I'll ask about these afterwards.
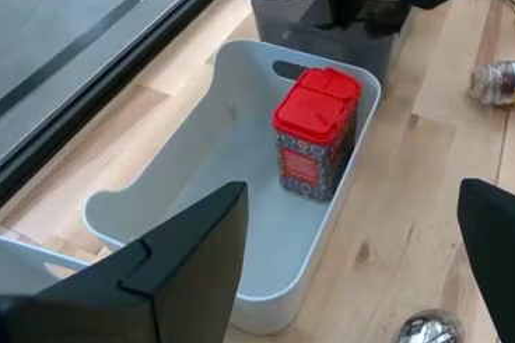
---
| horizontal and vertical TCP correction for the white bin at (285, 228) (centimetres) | left 3, down 14 |
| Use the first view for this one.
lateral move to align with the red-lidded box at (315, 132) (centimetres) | left 1 |
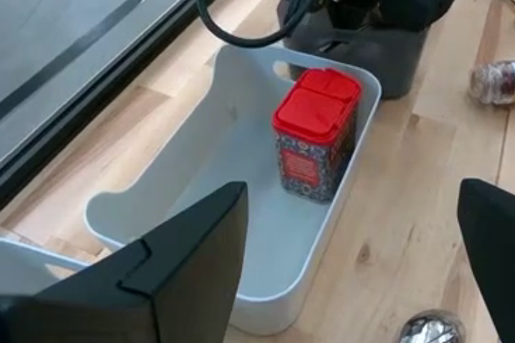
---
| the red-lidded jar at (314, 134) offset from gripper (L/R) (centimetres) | left 1 |
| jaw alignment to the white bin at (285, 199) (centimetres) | left 4, down 13 |
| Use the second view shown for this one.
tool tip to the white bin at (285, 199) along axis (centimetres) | 22 |
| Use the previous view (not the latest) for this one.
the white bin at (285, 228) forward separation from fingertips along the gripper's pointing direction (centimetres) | 20 |
